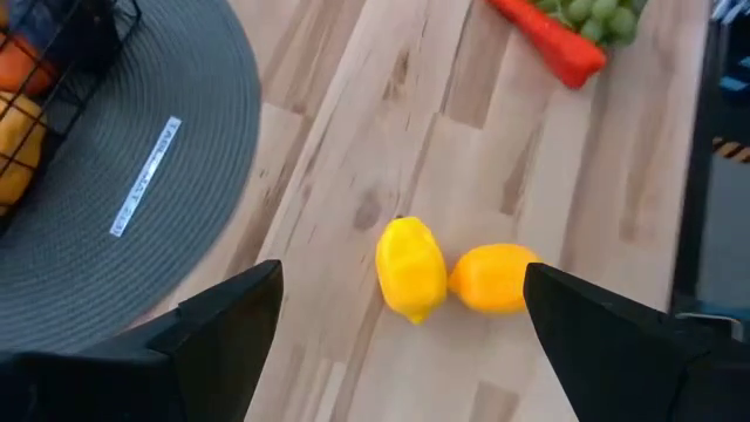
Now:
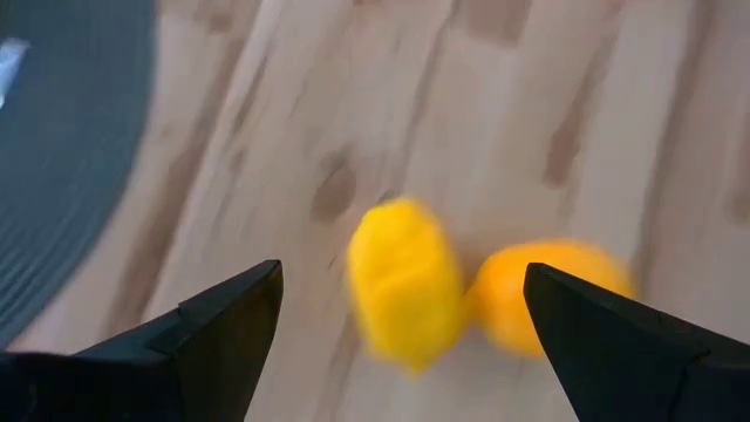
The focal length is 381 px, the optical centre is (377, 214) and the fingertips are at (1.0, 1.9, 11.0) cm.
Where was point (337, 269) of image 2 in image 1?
[367, 262]
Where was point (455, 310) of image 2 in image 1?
[442, 286]
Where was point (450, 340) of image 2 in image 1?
[440, 304]
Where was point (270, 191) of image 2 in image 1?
[326, 212]
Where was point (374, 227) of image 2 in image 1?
[394, 231]
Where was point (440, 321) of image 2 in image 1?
[433, 293]
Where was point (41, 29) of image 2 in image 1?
[190, 111]
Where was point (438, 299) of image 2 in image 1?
[432, 280]
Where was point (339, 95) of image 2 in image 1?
[370, 155]
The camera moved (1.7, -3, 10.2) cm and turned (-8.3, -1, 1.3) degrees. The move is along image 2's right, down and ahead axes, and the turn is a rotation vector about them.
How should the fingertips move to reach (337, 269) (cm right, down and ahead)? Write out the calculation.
In image 1: (367, 262)
Lens distortion: small
Without the rotation = (367, 262) rotated by (8.3, 1, -1.3) degrees = (374, 207)
Disparity in y = 207 - 269 = -62 px
Pixels from centre = 207 - 214 = -7 px
Depth = (focal length · move down - pixels from centre · move ahead) / disparity = (381 · (-3) - (-7) · 10.2) / (-62) = (-1143 - (-71.4)) / (-62) = -1071.6 / (-62) = 17.3 cm
Right of the camera = (x - centre x) · depth / focal length = (337 - 377) · 17.3 / 381 = -1.8 cm
Down from the camera = (y - centre y) · depth / focal length = (269 - 214) · 17.3 / 381 = 2.5 cm
Offset = (right, down, depth) - fingertips = (-1.8, 2.5, 17.3) - (1.0, 1.9, 11.0) = (-2.8, 0.6, 6.3) cm
Between the fingers? no
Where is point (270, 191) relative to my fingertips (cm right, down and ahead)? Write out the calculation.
In image 1: (326, 212)
Lens distortion: small
Without the rotation = (326, 212) rotated by (8.3, 1, -1.3) degrees = (332, 158)
Disparity in x = 332 - 270 = 62 px
Pixels from centre = 332 - 377 = -45 px
Depth = (focal length · move right - pixels from centre · move ahead) / disparity = (381 · 1.7 - (-45) · 10.2) / 62 = (647.7 - (-459)) / 62 = 1106.7 / 62 = 17.9 cm
Right of the camera = (x - centre x) · depth / focal length = (270 - 377) · 17.9 / 381 = -5.0 cm
Down from the camera = (y - centre y) · depth / focal length = (191 - 214) · 17.9 / 381 = -1.1 cm
Offset = (right, down, depth) - fingertips = (-5.0, -1.1, 17.9) - (1.0, 1.9, 11.0) = (-6.0, -3.0, 6.9) cm
Between the fingers? no
